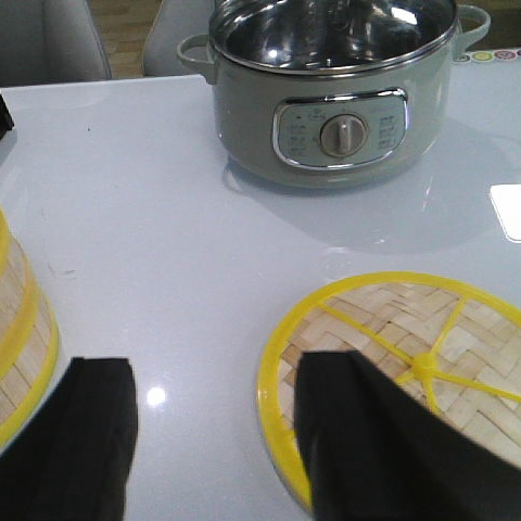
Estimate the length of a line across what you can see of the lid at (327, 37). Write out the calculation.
Actual span ≈ 21.9 cm
Opposite edges: (211, 37), (448, 37)
Span in the image = 448 - 211 = 237 px
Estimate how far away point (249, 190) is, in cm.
58.5
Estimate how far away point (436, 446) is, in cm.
7.2
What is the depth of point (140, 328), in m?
0.467
